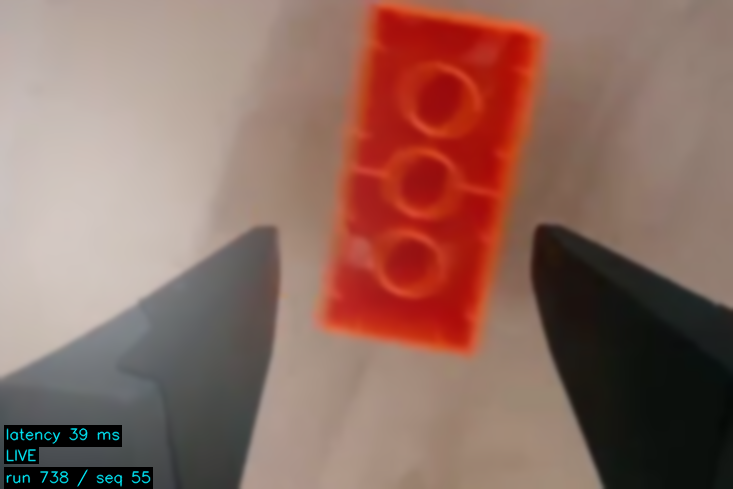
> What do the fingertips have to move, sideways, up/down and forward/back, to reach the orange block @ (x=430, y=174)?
0.3 centimetres right; 1.5 centimetres up; 0.4 centimetres forward
